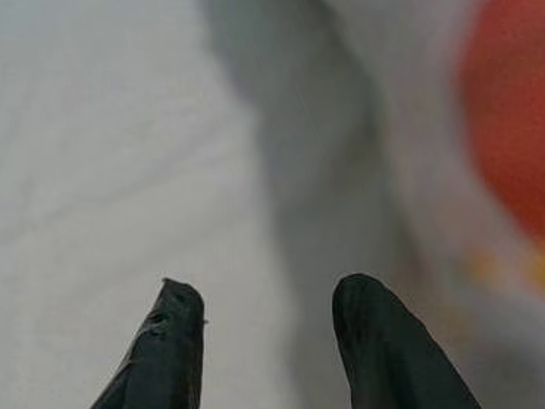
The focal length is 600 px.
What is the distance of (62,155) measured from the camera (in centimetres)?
31.0

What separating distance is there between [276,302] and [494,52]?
0.407 feet

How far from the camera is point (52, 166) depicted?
1.005 feet

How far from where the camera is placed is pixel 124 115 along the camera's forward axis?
1.061ft

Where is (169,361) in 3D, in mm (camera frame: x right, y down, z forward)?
(-14, 21, 78)

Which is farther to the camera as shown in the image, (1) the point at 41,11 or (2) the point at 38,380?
(1) the point at 41,11

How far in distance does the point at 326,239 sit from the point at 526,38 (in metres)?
0.126

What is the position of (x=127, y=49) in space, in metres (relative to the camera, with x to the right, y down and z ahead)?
(-0.090, -0.095, 0.366)

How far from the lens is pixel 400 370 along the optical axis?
0.078m

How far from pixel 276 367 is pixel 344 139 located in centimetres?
11.6

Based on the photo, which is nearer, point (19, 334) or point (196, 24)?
point (19, 334)

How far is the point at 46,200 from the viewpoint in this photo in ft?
0.950

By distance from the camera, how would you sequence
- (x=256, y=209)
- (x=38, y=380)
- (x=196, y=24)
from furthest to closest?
(x=196, y=24) → (x=256, y=209) → (x=38, y=380)

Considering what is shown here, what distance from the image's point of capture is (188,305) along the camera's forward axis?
94mm

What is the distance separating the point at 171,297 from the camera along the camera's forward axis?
96mm

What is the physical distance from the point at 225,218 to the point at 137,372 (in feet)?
0.612

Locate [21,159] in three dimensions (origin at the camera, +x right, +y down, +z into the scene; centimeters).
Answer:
(-13.7, -2.5, 31.5)

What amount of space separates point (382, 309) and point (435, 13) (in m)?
0.088

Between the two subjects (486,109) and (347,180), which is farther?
(347,180)

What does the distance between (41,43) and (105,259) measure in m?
0.206

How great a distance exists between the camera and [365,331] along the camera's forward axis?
0.090 meters

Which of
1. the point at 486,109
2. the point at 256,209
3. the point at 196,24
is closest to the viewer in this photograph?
the point at 486,109

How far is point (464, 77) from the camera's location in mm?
139
